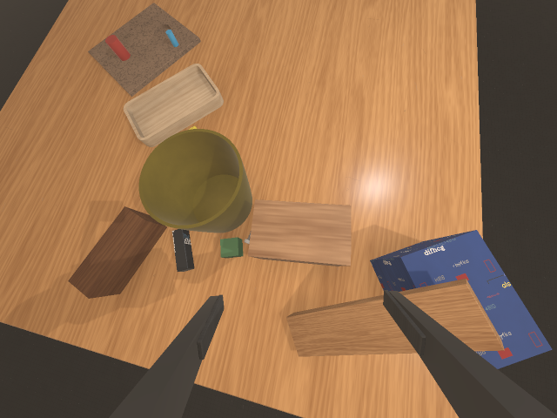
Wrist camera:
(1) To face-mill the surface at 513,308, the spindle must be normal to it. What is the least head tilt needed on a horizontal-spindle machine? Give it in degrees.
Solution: approx. 90°
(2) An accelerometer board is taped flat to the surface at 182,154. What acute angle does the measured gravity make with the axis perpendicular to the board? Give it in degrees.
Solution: approx. 84°
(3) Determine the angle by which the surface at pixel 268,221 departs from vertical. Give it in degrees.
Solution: approx. 90°
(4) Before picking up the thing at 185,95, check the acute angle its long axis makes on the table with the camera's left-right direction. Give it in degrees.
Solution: approx. 33°
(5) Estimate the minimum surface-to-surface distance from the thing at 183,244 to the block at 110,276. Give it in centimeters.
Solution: approx. 2.6 cm
